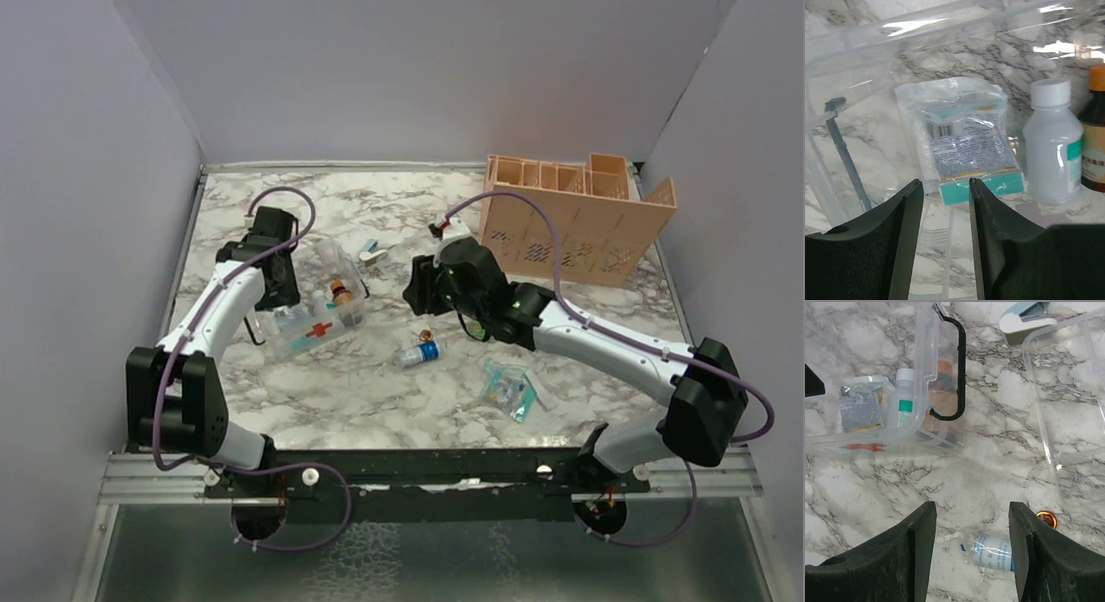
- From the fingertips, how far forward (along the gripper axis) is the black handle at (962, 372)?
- 7.1 inches forward.
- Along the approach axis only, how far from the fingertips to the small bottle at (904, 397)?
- About 7.8 inches along the axis.
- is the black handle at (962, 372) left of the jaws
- Yes
